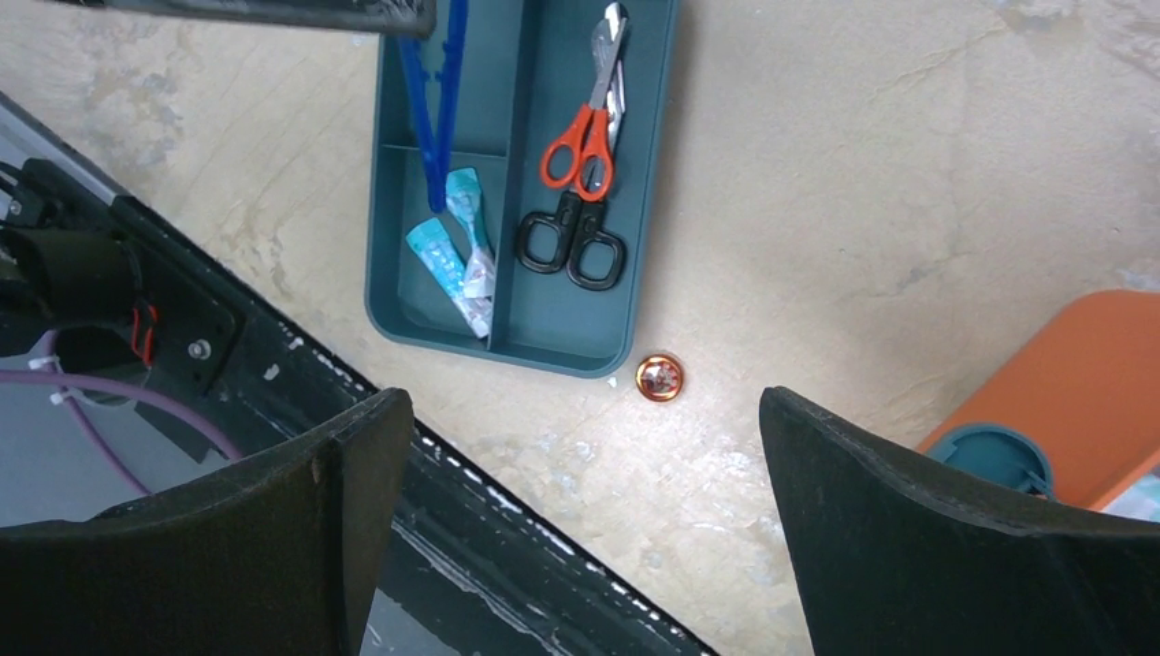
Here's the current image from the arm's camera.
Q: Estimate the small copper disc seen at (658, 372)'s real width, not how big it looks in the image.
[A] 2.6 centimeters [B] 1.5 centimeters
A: A
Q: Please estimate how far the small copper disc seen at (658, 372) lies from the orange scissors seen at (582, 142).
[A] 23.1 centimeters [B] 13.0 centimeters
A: B
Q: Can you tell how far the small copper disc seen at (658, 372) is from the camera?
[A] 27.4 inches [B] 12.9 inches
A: B
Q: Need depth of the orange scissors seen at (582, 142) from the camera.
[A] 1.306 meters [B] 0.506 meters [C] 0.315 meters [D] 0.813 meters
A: C
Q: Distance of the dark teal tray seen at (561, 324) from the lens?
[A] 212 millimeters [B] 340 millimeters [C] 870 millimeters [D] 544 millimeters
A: B
